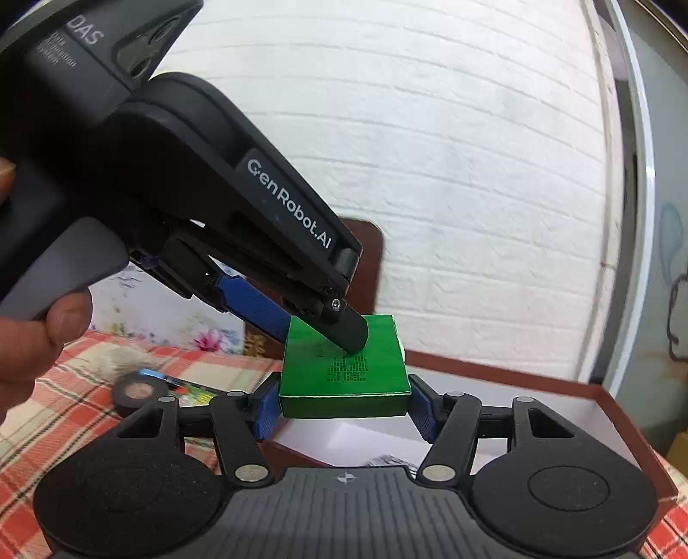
Estimate the camera's range to pixel (280, 124). I need it in inches. A rough figure will do. -> about 18 inches
Need to know the nearer one: pixel (325, 362) or pixel (314, 248). -> pixel (314, 248)
Relative to the camera, is pixel (294, 93) nearer than pixel (199, 272)? -> nope
What's the spatial distance between pixel (517, 173) and pixel (314, 248), in inches? A rough figure will do. -> about 21 inches
